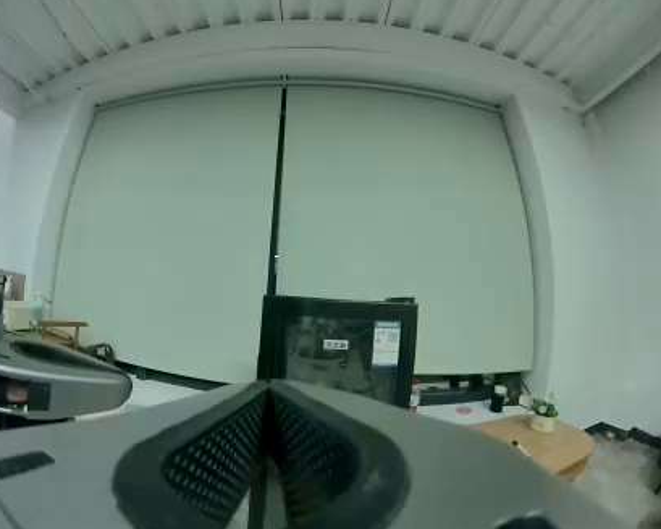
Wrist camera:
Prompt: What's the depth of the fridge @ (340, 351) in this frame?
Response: ~56.1 centimetres

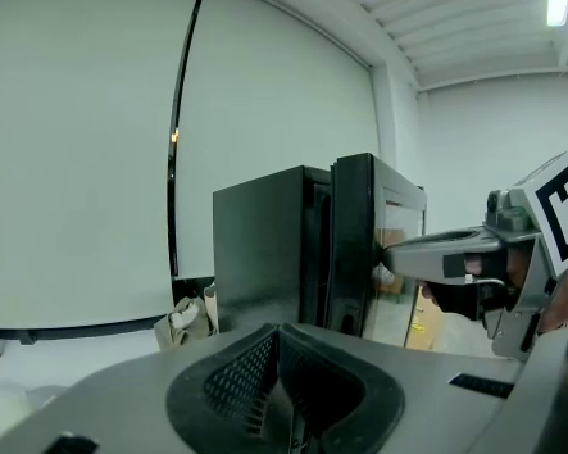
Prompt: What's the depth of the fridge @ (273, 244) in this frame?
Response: ~26.8 centimetres

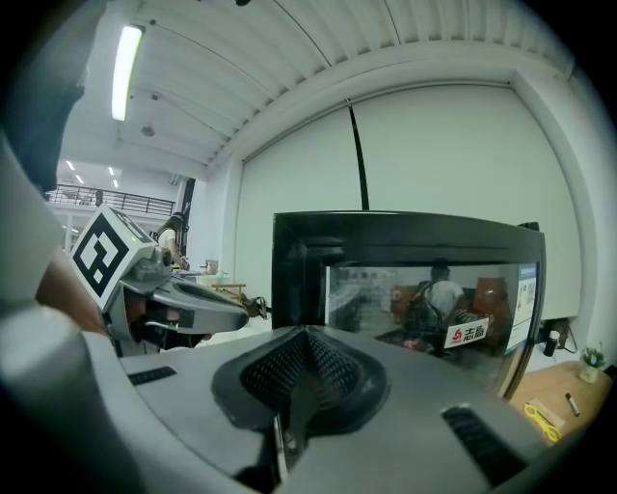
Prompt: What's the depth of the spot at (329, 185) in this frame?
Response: ~113.9 centimetres

